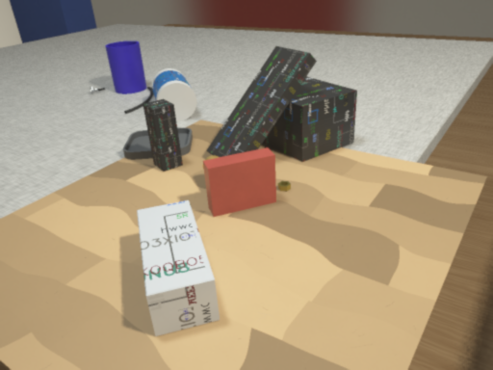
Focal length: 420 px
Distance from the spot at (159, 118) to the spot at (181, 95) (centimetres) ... 19
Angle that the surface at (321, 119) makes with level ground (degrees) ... 90
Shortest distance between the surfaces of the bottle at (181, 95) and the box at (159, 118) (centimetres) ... 15
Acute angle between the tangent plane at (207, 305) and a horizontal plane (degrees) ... 90
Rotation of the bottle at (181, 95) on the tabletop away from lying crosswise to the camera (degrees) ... 74
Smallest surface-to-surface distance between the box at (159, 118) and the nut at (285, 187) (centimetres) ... 14
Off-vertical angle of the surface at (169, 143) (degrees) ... 0
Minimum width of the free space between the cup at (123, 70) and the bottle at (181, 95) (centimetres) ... 7
